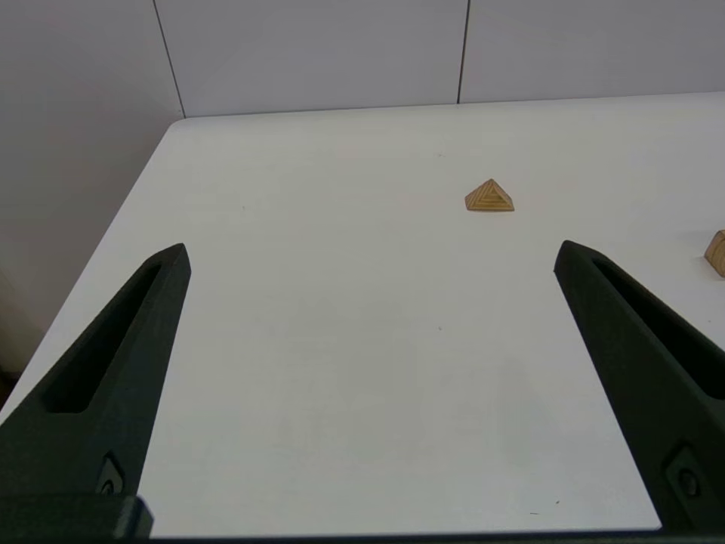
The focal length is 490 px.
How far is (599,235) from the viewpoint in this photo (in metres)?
0.471

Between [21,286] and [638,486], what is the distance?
3.458ft

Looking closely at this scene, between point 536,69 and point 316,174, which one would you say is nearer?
point 316,174

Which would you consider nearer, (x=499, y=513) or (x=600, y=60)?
(x=499, y=513)

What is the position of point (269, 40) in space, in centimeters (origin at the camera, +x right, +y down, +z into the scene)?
(-12.2, -30.5, 63.8)

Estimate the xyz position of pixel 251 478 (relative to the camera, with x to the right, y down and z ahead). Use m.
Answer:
(-0.068, 0.126, 0.293)

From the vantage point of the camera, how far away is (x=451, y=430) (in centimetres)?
31.7

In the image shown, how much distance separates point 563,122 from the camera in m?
0.659

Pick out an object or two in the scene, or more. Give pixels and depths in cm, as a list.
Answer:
- small triangular block (490, 196): 50.1 cm

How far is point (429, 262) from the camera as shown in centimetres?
44.6

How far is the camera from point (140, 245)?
468mm

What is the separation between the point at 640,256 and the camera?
0.446 m

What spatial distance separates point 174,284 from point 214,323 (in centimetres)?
29.4

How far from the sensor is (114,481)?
0.074 m

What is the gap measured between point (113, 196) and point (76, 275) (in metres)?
0.223

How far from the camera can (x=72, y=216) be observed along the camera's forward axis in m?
0.815

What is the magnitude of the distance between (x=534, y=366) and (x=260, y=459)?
202mm

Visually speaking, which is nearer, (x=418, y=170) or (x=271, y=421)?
(x=271, y=421)
